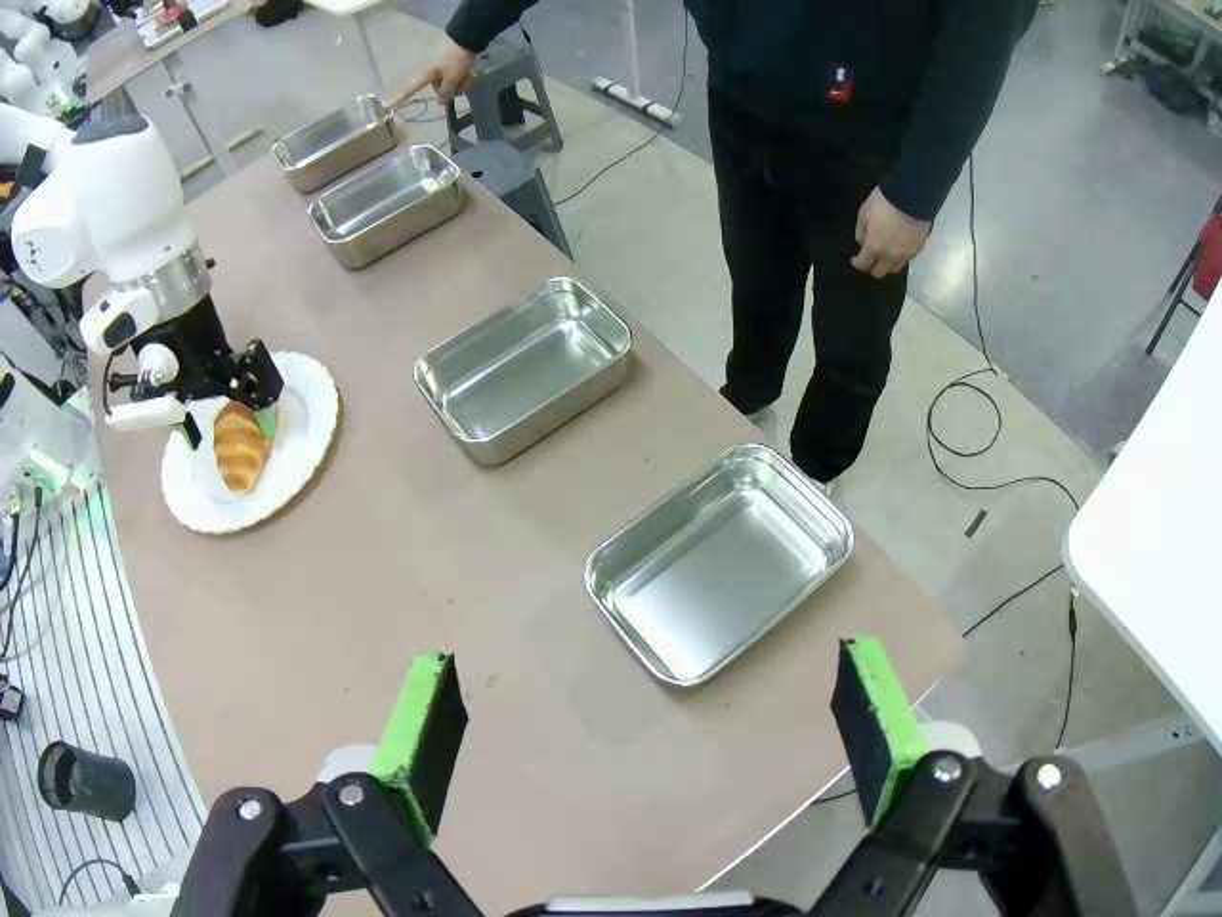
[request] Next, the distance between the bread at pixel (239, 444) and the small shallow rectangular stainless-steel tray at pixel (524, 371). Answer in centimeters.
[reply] Around 29.7 cm
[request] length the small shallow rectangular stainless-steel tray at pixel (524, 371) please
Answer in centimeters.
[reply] Around 18.7 cm
